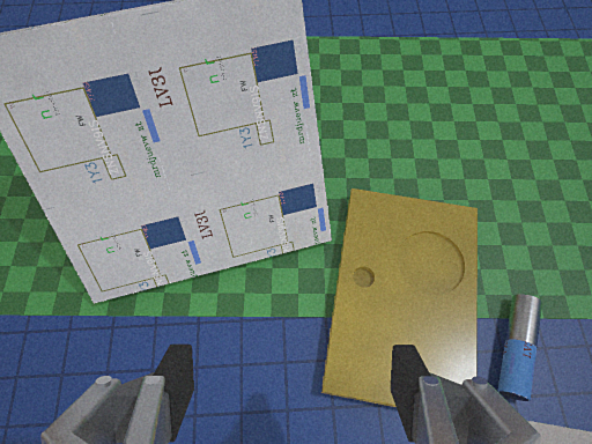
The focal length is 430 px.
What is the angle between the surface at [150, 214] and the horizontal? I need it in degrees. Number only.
57
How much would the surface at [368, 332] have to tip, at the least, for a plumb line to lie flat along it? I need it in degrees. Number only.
90
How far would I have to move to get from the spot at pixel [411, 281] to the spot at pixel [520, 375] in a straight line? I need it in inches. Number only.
3.4
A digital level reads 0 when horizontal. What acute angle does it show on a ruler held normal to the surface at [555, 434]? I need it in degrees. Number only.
30
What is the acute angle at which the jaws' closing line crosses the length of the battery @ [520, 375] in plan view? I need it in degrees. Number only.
70
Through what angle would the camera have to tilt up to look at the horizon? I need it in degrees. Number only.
65
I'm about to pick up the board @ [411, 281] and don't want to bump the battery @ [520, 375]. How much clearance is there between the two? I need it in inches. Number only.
0.6
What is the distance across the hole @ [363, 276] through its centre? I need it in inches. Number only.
0.6
